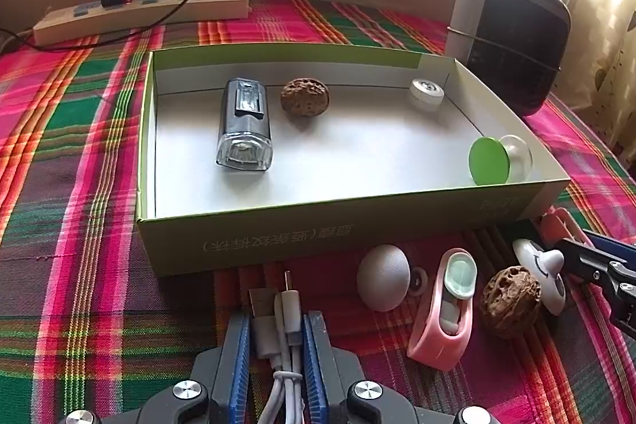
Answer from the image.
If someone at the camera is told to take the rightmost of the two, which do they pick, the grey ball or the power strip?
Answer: the grey ball
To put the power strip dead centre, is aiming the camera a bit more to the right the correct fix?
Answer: no
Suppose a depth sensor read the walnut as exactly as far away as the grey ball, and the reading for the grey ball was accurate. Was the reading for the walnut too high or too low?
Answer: too low
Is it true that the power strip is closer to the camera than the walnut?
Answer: no
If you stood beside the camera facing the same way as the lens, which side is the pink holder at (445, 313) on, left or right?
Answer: right
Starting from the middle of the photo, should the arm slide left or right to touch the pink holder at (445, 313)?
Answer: right
